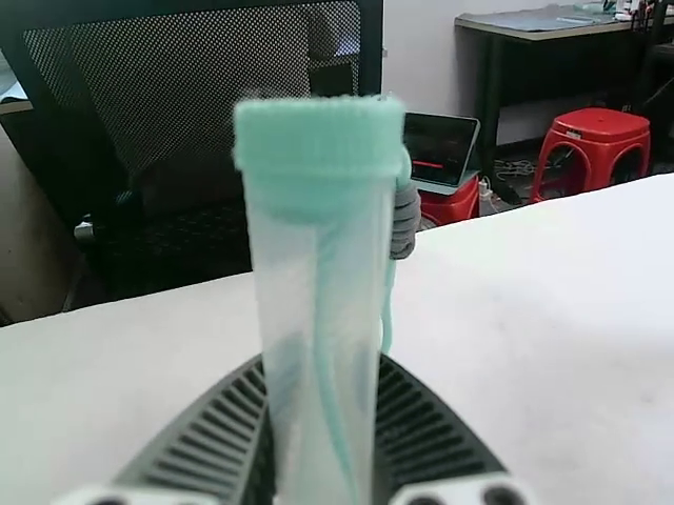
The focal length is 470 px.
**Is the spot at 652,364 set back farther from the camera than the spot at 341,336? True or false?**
true

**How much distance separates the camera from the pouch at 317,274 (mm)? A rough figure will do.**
109

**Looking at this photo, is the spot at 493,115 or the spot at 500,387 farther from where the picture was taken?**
spot at 493,115

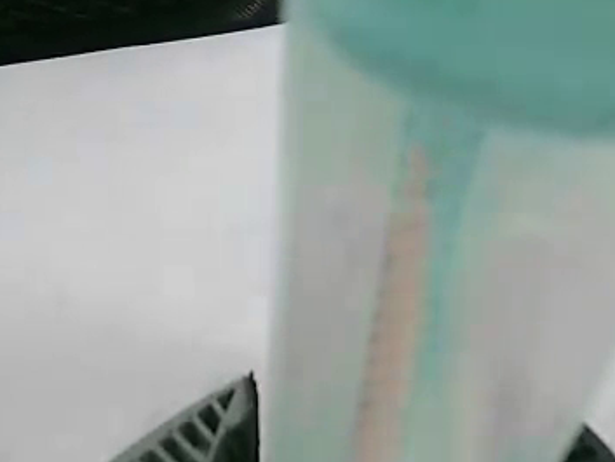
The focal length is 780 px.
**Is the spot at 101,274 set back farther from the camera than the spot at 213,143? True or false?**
false

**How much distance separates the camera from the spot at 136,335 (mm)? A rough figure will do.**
274

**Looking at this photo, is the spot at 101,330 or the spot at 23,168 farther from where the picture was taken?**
spot at 23,168

